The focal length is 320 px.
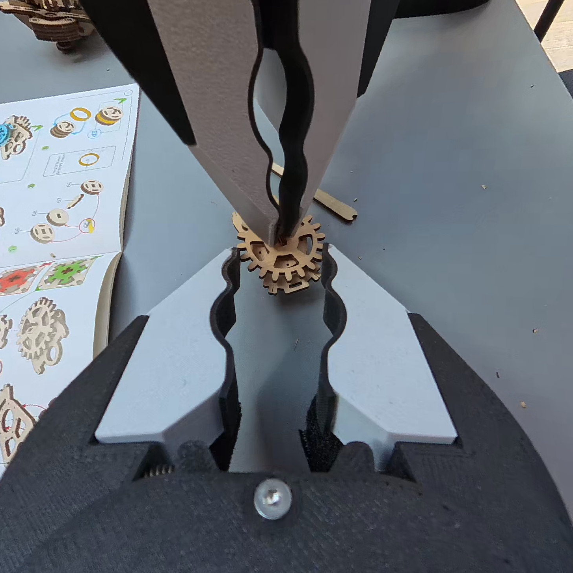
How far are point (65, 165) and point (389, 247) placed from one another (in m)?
0.222

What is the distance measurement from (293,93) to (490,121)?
173 millimetres

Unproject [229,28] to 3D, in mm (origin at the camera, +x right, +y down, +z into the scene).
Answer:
(-14, -66, 79)

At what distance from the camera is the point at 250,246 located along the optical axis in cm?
15.2

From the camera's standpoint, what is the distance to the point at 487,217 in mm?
182

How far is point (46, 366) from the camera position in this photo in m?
0.149

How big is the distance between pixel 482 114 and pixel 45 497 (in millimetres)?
279

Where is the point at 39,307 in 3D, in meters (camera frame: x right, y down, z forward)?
(-0.124, 0.010, 0.159)

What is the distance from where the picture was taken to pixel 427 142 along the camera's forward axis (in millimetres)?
206

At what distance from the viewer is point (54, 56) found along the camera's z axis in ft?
0.879

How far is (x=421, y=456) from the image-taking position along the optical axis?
6.1 cm

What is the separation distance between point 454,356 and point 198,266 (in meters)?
0.139

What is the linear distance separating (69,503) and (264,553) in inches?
1.36

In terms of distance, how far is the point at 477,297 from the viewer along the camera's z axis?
0.164m

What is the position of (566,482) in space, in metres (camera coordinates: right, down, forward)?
(0.114, 0.079, 0.132)

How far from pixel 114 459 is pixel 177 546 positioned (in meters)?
0.022

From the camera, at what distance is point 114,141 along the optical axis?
0.222m

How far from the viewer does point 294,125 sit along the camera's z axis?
11.1cm
